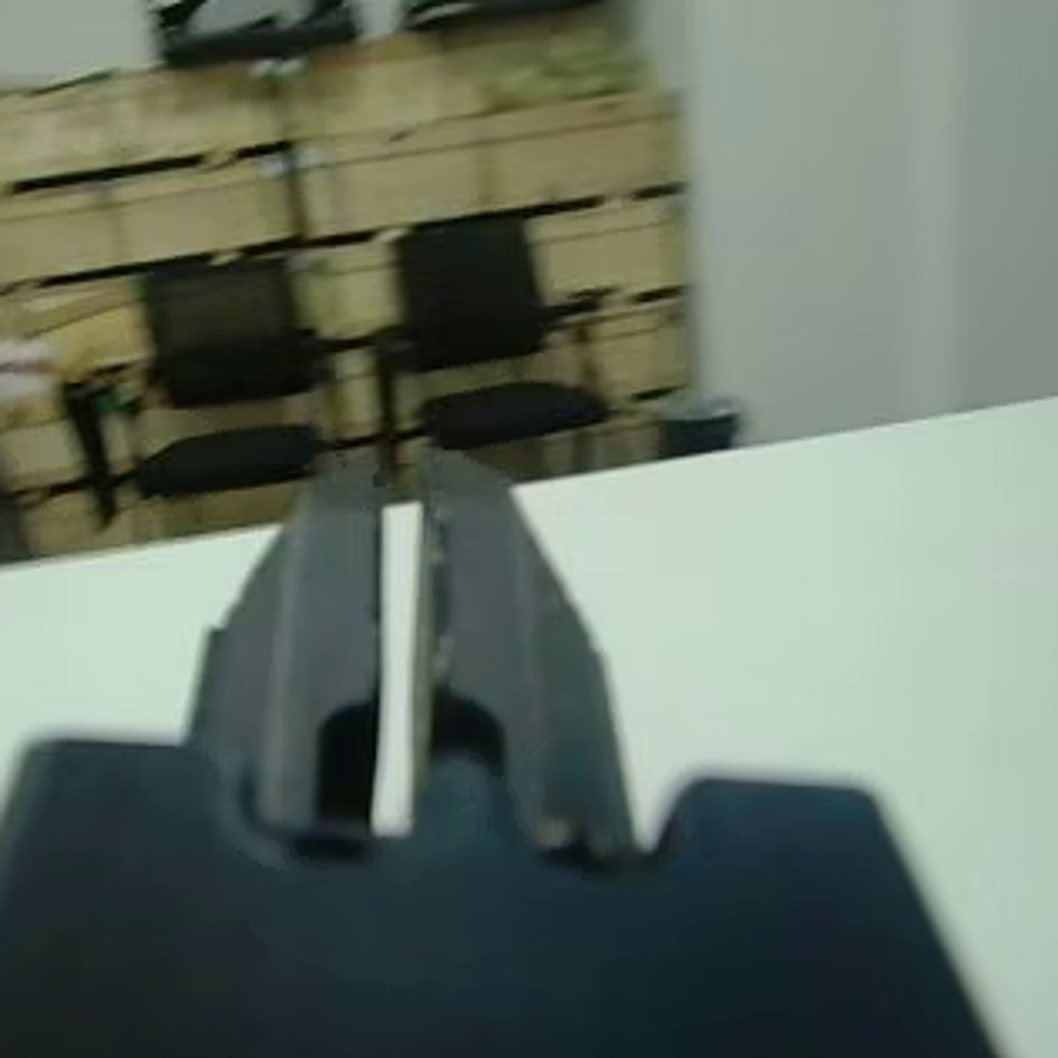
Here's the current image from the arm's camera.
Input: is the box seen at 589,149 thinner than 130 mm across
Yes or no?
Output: No.
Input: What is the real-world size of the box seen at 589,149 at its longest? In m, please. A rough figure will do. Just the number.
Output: 0.51
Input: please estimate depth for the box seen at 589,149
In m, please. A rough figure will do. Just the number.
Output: 2.70
